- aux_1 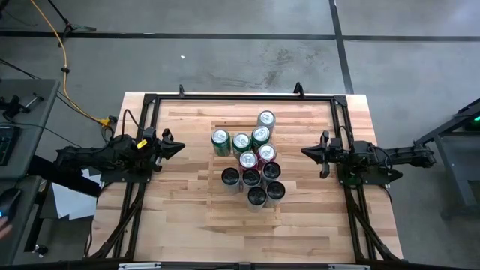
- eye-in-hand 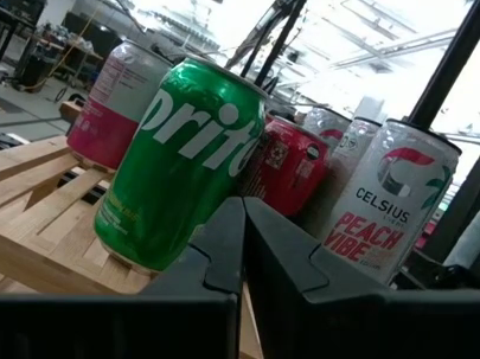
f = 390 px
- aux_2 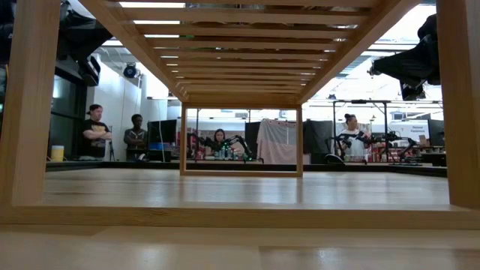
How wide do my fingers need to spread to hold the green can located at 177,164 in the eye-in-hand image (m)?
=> Best guess: 0.064 m.
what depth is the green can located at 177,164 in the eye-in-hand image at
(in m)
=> Roughly 0.205 m.
